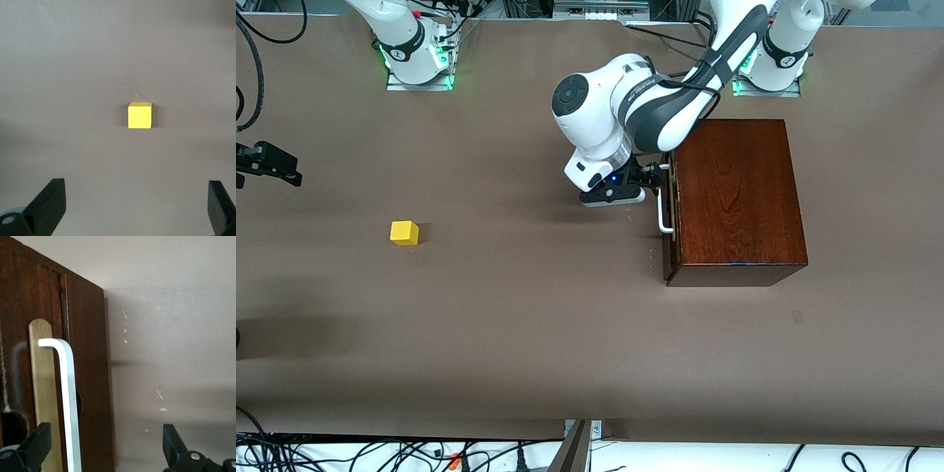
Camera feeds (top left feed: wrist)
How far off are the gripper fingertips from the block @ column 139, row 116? Around 0.366 m to the block @ column 139, row 116.
